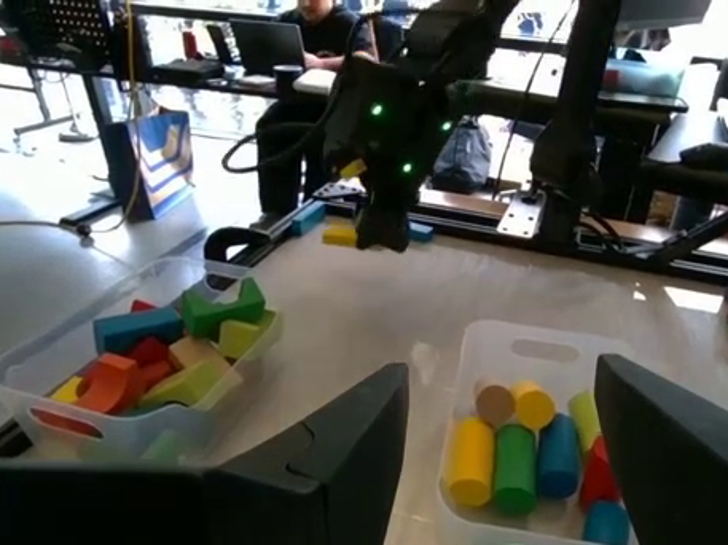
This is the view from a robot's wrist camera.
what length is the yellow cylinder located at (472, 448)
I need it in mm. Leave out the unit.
63
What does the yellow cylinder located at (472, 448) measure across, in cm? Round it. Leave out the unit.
3
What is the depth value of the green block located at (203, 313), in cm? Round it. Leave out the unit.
41
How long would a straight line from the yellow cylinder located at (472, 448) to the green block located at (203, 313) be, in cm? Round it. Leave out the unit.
24
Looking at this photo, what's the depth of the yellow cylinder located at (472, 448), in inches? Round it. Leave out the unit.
15
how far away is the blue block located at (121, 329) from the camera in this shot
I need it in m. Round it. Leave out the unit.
0.40
